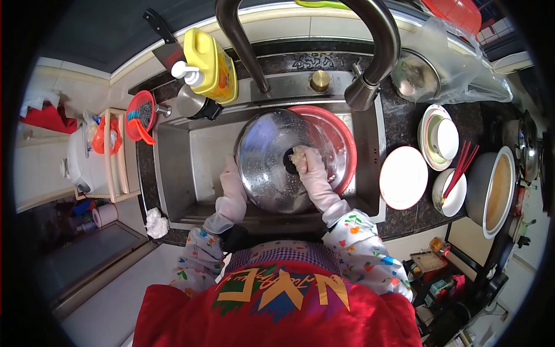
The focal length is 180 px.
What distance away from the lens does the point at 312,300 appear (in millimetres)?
179

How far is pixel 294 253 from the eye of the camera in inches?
13.97

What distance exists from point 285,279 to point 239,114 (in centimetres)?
56.8

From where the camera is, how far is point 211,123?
65.9 cm

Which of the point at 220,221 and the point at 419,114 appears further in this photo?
the point at 419,114

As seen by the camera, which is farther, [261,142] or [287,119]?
[287,119]

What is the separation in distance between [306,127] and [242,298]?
18.48 inches

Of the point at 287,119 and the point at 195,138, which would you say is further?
the point at 195,138

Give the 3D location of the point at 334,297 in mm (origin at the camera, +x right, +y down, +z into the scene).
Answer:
(64, 162, 181)

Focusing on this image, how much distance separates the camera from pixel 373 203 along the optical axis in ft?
1.633

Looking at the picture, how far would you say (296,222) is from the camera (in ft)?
1.640

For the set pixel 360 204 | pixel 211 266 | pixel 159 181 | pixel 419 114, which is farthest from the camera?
pixel 360 204

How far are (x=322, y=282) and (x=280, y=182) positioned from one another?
0.971 feet

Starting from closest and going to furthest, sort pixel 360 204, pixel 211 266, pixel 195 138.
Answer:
1. pixel 211 266
2. pixel 360 204
3. pixel 195 138

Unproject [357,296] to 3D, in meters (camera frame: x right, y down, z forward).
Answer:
(0.099, 0.170, 0.184)

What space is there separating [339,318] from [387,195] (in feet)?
1.236

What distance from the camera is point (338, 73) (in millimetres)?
426

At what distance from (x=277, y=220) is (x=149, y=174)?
0.489m

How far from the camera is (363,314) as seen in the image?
0.159 metres

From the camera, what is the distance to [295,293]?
7.50 inches

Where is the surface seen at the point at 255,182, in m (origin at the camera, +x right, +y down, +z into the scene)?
(-0.072, 0.024, 0.438)

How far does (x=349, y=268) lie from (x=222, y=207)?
12.51 inches

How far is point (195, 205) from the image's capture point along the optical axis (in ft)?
2.296
